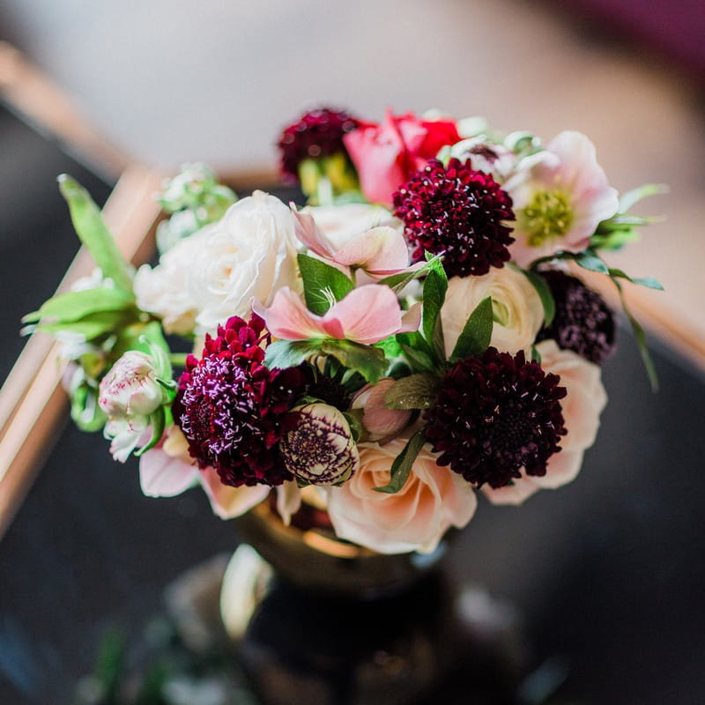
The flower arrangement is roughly 232 millimetres across.
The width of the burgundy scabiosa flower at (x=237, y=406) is 61 millimetres.
